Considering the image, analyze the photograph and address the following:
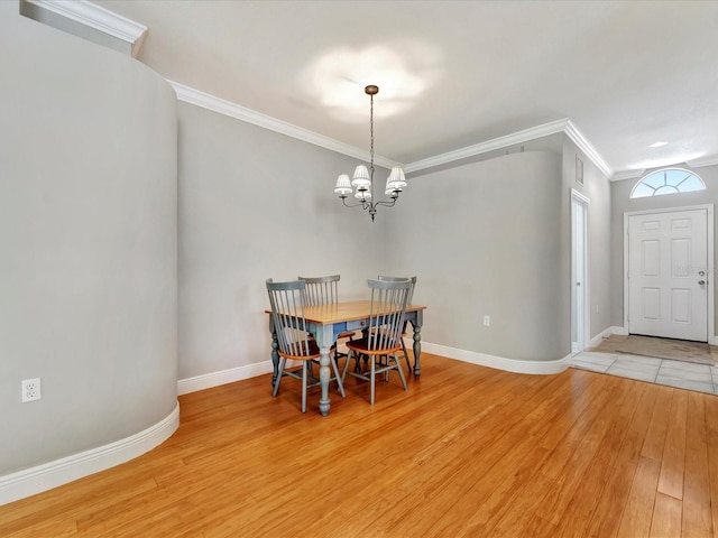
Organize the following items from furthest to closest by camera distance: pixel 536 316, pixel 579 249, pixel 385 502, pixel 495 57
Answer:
pixel 579 249 > pixel 536 316 > pixel 495 57 > pixel 385 502

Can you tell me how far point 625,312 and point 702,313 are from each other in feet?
3.04

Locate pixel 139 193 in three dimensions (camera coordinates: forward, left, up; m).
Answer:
(2.08, 1.41, 0.49)

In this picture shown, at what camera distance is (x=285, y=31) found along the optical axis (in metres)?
2.26

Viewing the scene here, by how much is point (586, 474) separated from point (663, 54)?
10.0 feet

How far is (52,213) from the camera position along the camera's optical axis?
5.79 feet

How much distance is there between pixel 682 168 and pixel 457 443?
19.8 ft

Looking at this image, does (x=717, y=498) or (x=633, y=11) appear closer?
(x=717, y=498)

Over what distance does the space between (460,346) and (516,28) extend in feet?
10.7

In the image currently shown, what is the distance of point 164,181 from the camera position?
2.24 meters

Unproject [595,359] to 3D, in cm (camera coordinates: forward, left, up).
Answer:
(408, -298, -114)

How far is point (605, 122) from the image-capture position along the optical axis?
3.62 metres

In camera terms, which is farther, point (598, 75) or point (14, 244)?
point (598, 75)

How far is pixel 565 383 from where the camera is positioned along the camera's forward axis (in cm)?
327

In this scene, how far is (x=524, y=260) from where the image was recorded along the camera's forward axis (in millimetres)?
3631

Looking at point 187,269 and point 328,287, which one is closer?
point 187,269

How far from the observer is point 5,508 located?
1566 millimetres

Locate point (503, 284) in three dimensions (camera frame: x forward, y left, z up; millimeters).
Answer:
(3779, -1687, -177)

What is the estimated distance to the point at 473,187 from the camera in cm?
403

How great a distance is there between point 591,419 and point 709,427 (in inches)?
31.3

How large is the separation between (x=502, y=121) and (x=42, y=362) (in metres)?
4.37

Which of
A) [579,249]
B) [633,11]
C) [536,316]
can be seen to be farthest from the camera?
[579,249]

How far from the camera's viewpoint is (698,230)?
494 cm
